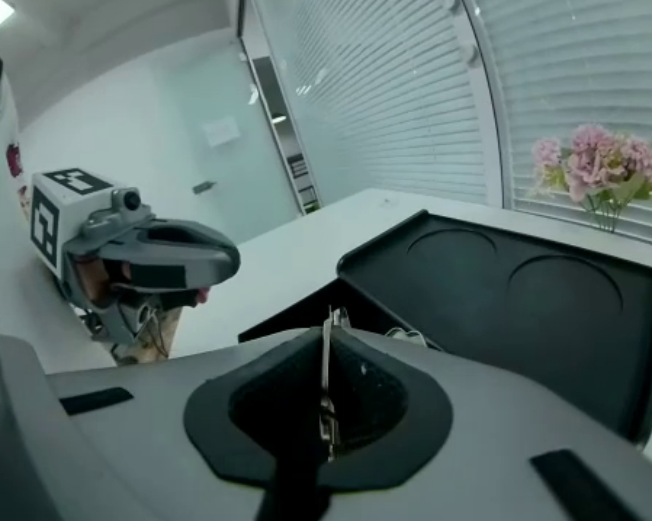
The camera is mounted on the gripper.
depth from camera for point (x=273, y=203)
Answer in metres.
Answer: 2.11m
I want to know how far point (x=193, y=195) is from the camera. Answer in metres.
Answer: 1.82m
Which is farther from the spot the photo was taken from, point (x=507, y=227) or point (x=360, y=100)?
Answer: Point (x=360, y=100)
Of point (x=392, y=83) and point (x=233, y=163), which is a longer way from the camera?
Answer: Point (x=233, y=163)
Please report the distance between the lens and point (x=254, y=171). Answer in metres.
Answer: 1.93m
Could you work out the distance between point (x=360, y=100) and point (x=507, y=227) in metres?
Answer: 0.53m
